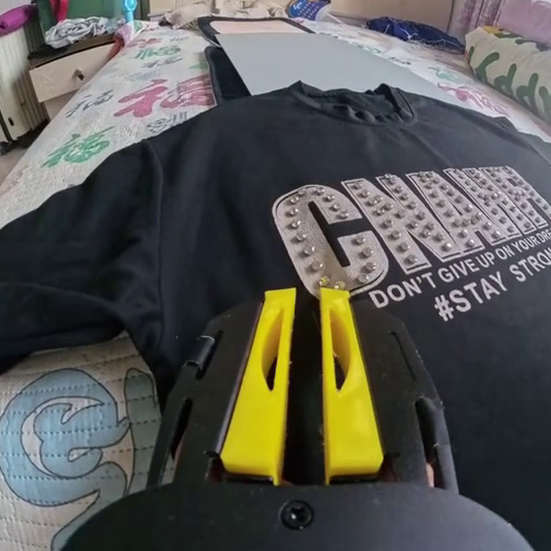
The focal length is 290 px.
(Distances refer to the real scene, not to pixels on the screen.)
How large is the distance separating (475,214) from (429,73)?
857mm

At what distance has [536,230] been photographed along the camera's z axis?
261mm

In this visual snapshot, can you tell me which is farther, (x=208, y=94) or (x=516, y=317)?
(x=208, y=94)

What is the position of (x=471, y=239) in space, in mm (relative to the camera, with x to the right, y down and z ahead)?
(193, -38, 243)

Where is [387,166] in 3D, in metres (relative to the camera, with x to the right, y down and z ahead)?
(0.128, -0.129, 0.310)

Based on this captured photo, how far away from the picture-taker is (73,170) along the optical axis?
1.118 ft

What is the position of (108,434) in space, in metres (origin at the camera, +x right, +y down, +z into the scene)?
(-0.112, 0.101, 0.156)

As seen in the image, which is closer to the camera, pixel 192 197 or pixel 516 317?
pixel 516 317

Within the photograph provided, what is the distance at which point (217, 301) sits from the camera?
208 mm

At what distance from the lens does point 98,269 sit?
0.221 metres

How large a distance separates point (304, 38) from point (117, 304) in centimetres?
123.9

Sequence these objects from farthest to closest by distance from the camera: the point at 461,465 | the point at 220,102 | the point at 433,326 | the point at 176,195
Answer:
the point at 220,102, the point at 176,195, the point at 433,326, the point at 461,465

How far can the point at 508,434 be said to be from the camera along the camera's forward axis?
0.458 feet

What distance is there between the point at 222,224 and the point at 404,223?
0.168m

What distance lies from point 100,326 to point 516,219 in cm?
42.1

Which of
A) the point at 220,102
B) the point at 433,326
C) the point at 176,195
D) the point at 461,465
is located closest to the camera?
the point at 461,465

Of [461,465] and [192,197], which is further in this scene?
[192,197]

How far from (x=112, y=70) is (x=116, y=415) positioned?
1.001 metres

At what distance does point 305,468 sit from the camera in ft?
0.448

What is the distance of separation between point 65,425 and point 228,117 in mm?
387

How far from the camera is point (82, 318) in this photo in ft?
0.500

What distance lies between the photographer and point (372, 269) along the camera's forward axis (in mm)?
219

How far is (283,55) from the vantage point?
688 mm
